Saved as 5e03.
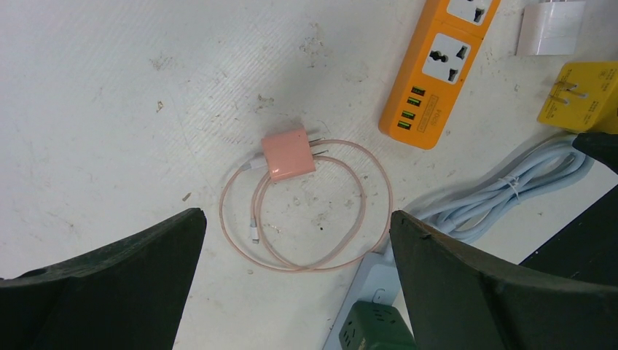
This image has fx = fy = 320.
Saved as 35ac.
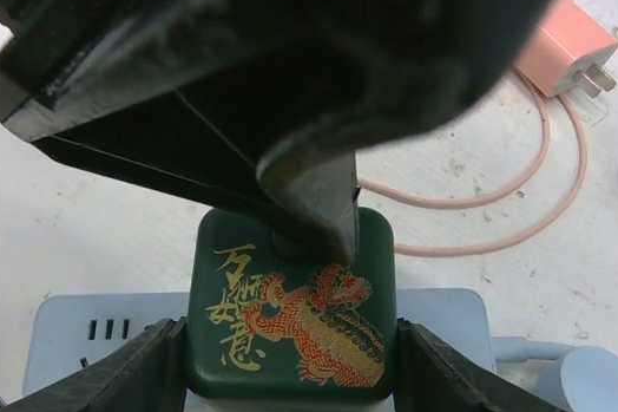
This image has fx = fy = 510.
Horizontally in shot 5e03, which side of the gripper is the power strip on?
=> right
